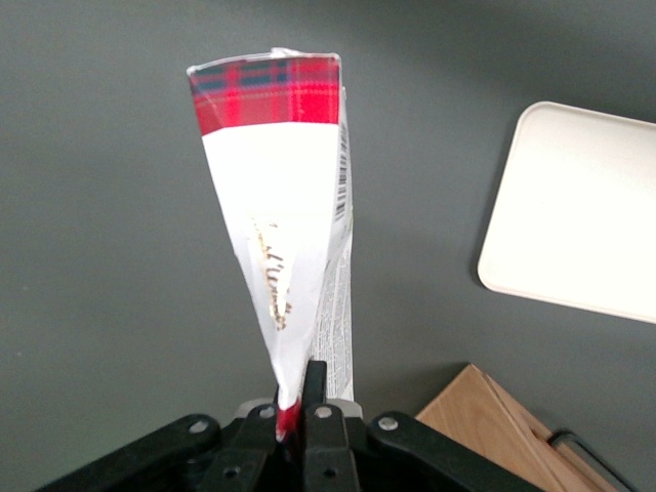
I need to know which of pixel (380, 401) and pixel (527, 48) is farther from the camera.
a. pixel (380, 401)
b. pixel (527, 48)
a.

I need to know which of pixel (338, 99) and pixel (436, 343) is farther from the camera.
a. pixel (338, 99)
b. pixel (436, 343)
b.

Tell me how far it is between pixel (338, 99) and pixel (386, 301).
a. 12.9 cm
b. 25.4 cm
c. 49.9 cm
c.

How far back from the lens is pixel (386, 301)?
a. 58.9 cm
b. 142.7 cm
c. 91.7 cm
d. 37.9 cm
a.

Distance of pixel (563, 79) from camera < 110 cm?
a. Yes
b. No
a.

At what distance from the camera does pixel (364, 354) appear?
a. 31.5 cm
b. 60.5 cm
b.

